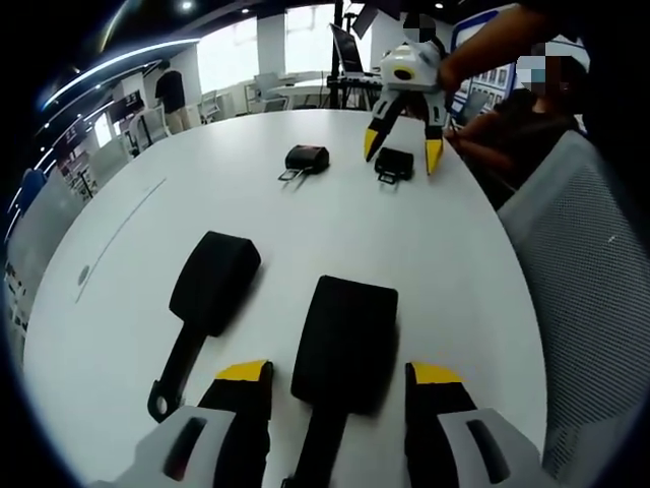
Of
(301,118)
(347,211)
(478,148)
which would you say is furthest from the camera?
(478,148)

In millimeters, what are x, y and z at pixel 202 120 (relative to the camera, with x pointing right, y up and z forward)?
(-2593, 2749, 2922)

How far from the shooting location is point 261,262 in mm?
172

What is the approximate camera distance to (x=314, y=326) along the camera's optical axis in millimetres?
110

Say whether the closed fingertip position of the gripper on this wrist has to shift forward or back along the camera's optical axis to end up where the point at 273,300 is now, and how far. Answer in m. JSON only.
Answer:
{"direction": "forward", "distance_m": 0.034}

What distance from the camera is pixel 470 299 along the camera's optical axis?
5.79 inches

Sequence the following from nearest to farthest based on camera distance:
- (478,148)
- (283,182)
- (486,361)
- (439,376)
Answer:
(439,376) → (486,361) → (283,182) → (478,148)

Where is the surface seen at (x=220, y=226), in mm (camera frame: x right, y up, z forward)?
(-121, 37, 202)

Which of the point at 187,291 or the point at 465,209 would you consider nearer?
the point at 187,291

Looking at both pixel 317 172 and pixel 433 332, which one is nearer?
pixel 433 332

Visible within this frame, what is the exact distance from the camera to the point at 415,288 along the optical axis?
0.155 metres

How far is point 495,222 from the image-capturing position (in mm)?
210

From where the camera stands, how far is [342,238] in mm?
188

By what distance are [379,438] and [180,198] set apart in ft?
1.164

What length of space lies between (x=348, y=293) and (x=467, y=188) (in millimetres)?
259

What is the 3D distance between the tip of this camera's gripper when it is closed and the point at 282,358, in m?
0.038

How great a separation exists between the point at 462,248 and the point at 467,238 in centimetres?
1.9

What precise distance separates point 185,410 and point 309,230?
0.558 ft

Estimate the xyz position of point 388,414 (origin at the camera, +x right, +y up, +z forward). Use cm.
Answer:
(3.1, -9.0, 10.1)

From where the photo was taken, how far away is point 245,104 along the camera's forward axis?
3369mm

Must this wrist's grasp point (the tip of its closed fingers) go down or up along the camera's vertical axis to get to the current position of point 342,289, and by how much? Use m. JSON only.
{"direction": "up", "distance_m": 0.043}

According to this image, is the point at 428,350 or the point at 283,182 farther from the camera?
the point at 283,182

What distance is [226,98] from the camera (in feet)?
10.093

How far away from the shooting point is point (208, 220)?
0.689 feet

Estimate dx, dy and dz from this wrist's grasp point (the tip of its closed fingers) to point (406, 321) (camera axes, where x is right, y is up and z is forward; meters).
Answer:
(0.046, 0.017, 0.023)

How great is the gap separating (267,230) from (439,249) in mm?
161

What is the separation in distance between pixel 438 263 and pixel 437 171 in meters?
0.189
